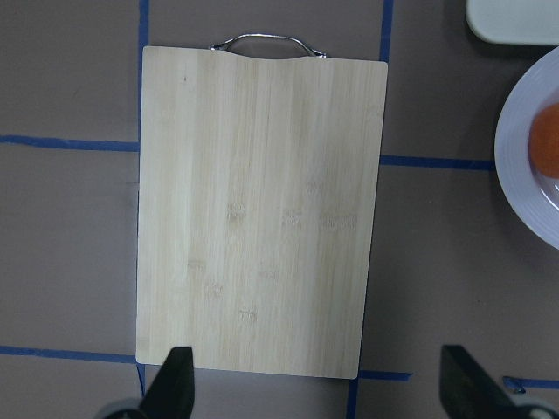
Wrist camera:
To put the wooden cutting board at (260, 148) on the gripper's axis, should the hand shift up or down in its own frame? up
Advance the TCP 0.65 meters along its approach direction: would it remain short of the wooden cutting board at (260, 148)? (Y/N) N
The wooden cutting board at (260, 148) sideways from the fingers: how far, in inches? left by 1.4
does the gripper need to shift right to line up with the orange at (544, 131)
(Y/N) Y
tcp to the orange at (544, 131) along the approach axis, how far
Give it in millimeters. 233
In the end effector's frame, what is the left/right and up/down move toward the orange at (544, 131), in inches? right by 9.1, then up by 4.2
